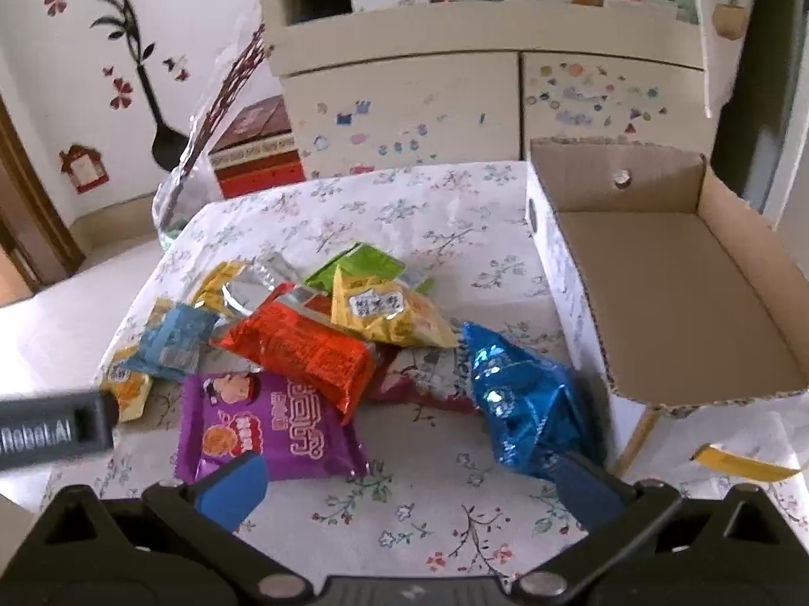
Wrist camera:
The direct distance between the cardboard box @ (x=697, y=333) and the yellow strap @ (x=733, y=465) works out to 13.8 cm.
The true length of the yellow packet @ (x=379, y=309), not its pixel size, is 8.3 cm.
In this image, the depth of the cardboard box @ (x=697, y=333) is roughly 28.8 cm.
